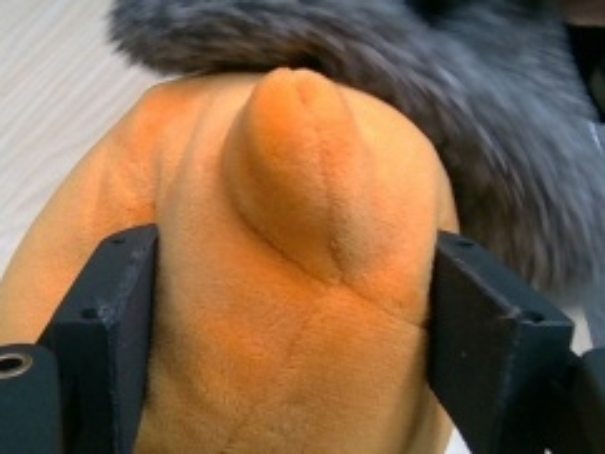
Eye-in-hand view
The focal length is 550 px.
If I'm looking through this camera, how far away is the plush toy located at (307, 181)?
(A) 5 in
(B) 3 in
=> (B)
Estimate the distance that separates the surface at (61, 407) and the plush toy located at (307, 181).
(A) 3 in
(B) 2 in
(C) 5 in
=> (B)
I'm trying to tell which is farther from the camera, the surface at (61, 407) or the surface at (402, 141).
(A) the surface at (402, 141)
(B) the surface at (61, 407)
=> (A)
